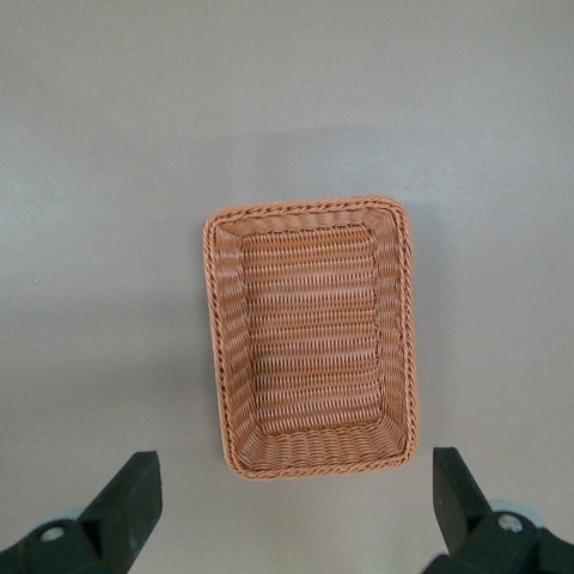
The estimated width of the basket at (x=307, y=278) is 24 centimetres.
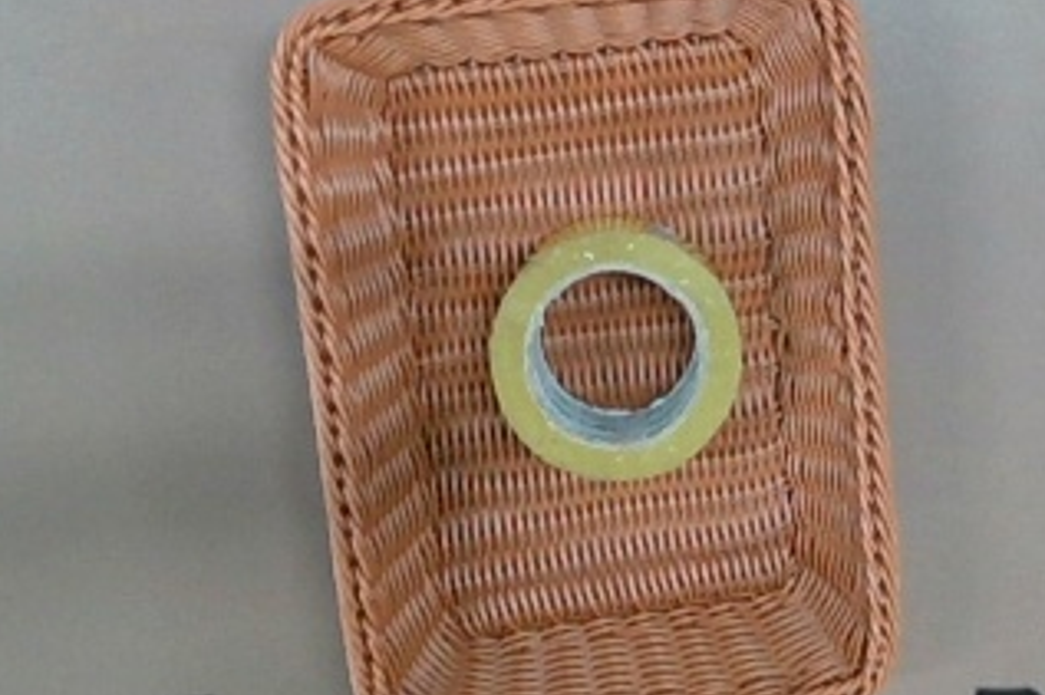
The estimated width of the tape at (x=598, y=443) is 11 centimetres.
